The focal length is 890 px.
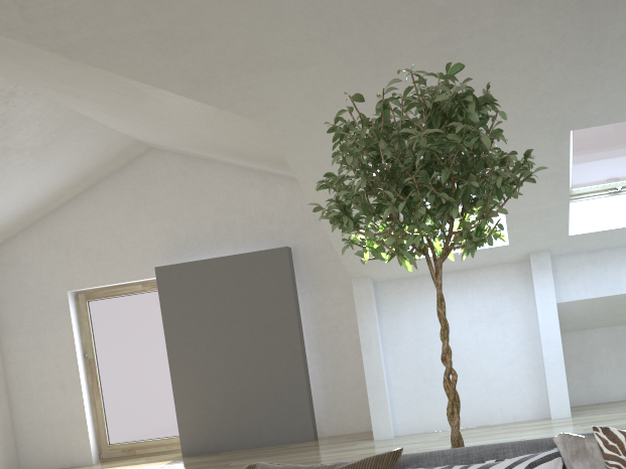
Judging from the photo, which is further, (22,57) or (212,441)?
(212,441)

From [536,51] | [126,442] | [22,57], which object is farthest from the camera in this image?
[126,442]

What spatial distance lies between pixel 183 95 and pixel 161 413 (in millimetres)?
5535

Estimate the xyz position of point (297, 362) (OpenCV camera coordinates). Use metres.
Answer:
(-0.18, 1.46, 10.16)

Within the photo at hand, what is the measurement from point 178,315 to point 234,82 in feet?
15.2

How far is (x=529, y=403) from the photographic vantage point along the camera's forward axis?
903 centimetres

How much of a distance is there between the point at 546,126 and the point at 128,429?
21.8 ft

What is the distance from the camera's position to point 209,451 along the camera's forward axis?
10.3 metres

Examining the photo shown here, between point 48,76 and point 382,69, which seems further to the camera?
point 48,76

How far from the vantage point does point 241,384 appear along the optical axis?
405 inches

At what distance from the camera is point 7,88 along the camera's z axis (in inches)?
324

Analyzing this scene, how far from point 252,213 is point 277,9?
16.6 ft

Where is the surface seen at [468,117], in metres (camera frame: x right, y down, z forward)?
(0.51, -0.38, 2.97)

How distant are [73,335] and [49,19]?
5.98m

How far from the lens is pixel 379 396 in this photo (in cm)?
922

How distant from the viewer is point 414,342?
935cm

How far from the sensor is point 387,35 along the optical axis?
610 centimetres

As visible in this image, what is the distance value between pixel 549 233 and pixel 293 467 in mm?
6396

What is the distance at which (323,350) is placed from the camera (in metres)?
10.4

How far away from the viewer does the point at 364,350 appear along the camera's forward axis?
30.5 feet

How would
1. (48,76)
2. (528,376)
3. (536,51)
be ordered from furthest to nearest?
(528,376)
(48,76)
(536,51)

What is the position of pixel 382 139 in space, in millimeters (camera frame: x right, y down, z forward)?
(252, -337, 3291)

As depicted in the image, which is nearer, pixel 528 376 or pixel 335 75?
pixel 335 75
